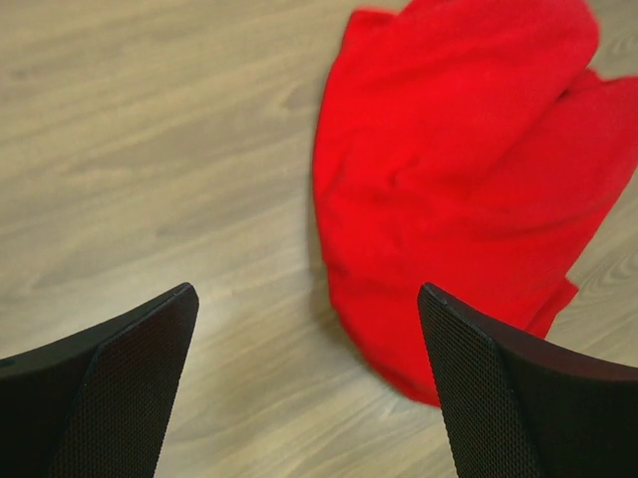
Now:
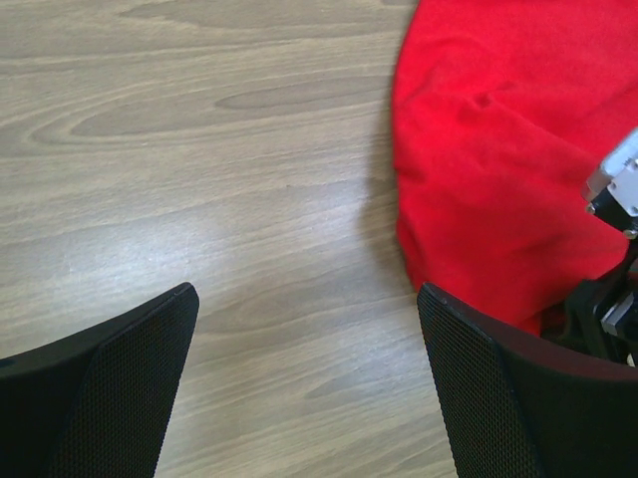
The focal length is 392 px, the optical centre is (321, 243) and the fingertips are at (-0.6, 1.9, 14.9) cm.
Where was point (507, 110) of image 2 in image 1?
[415, 185]
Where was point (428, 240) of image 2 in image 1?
[359, 321]
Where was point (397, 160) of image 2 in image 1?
[324, 250]
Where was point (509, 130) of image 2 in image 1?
[418, 205]
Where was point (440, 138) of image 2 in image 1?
[358, 222]
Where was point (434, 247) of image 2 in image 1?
[365, 326]
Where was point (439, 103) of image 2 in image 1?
[353, 189]
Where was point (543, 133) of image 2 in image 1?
[447, 203]
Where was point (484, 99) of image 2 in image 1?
[393, 178]
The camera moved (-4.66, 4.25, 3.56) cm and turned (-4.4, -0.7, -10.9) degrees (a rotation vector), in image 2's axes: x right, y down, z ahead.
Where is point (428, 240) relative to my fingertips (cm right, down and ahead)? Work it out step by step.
In image 1: (359, 321)
Lens distortion: small
With the camera's turn undone = (359, 321) rotated by (4.4, 0.7, 10.9) degrees = (351, 296)
Parallax in x = 351 − 428 = -77 px
Pixels from centre = 351 − 321 = 30 px
Depth = (focal length × move right − pixels from centre × move ahead) / parallax = (392 × (-4.66) − 30 × 3.56) / (-77) = (-1826.72 − 106.8) / (-77) = -1933.52 / (-77) = 25.1 cm
Right of the camera = (x − centre x) × depth / focal length = (428 − 321) × 25.1 / 392 = 6.9 cm
Down from the camera = (y − centre y) × depth / focal length = (240 − 243) × 25.1 / 392 = -0.2 cm
Offset = (right, down, depth) − fingertips = (6.9, -0.2, 25.1) − (-0.6, 1.9, 14.9) = (7.5, -2.1, 10.2) cm
If I closed now, would that point be between the fingertips? no
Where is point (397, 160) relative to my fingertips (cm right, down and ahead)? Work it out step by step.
In image 1: (324, 250)
Lens distortion: small
With the camera's turn undone = (324, 250) rotated by (4.4, 0.7, 10.9) degrees = (330, 221)
Parallax in x = 330 − 397 = -67 px
Pixels from centre = 330 − 321 = 9 px
Depth = (focal length × move right − pixels from centre × move ahead) / parallax = (392 × (-4.66) − 9 × 3.56) / (-67) = (-1826.72 − 32.04) / (-67) = -1858.76 / (-67) = 27.7 cm
Right of the camera = (x − centre x) × depth / focal length = (397 − 321) × 27.7 / 392 = 5.4 cm
Down from the camera = (y − centre y) × depth / focal length = (160 − 243) × 27.7 / 392 = -5.9 cm
Offset = (right, down, depth) − fingertips = (5.4, -5.9, 27.7) − (-0.6, 1.9, 14.9) = (6.0, -7.8, 12.8) cm
If I closed now, would that point be between the fingertips? no
